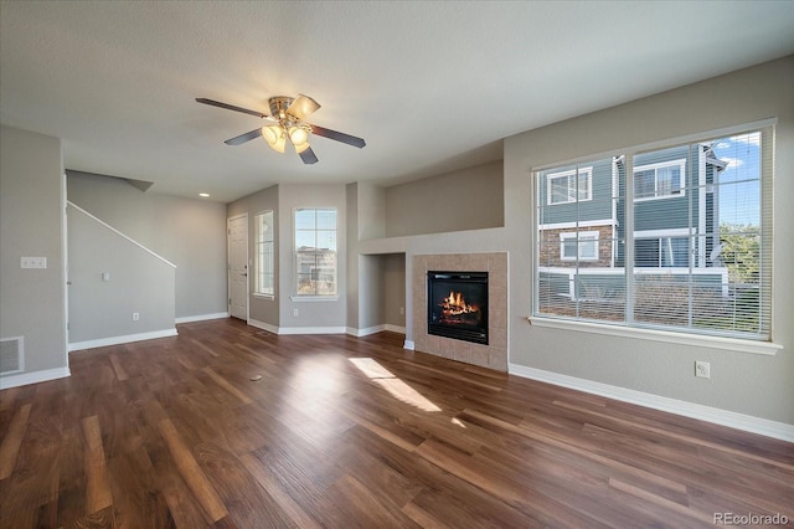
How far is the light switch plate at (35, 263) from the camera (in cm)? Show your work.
Opposite edges: (20, 262), (47, 263)
True size ≈ 28.0 cm
Size in the image = √((47 − 20)² + (263 − 262)²) = 27 px
Focal length ≈ 300 px
Depth = focal length × true size / size in the image = 300 × 28.0 / 27 = 311.1 cm
